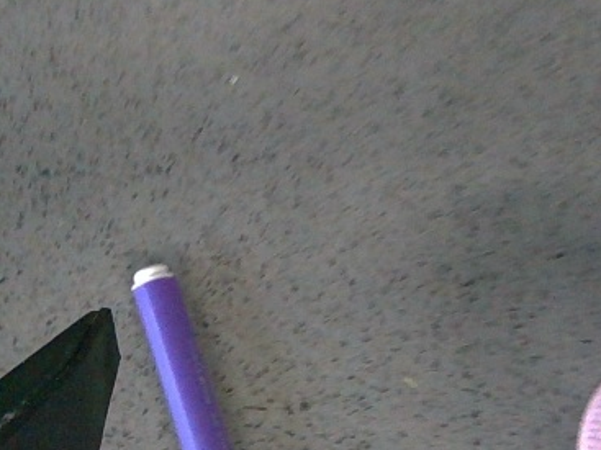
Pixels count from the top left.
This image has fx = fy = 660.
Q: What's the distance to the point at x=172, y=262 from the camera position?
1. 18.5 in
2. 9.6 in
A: 2. 9.6 in
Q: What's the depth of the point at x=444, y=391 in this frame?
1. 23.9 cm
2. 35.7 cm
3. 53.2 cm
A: 1. 23.9 cm
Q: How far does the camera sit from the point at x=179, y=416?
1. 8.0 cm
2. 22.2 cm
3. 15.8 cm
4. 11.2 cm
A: 2. 22.2 cm
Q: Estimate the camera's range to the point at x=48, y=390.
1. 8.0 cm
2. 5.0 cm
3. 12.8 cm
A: 1. 8.0 cm
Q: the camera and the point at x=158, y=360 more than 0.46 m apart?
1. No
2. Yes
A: 1. No
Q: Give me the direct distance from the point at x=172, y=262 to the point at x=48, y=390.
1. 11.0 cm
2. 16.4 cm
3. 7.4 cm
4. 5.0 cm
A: 2. 16.4 cm
